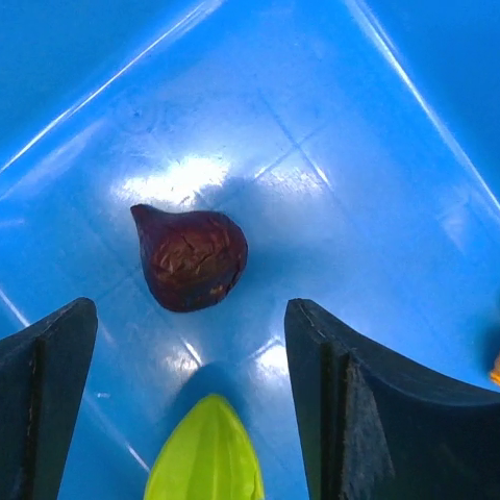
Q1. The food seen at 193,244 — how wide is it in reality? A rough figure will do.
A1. 2 inches

